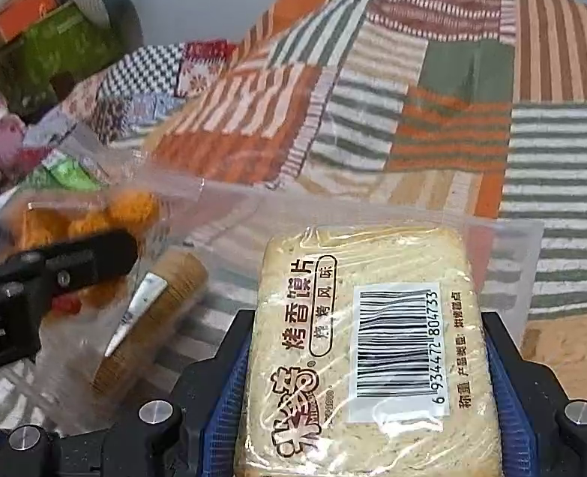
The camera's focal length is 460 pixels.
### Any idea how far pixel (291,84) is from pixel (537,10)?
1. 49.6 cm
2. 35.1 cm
2.

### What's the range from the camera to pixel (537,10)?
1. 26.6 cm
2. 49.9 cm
2.

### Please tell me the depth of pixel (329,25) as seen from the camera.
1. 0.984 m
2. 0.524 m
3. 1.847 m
2.

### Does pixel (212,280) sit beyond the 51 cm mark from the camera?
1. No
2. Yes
1.

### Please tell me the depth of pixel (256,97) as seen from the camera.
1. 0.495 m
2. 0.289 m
1.

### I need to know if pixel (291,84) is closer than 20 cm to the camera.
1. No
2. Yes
1.

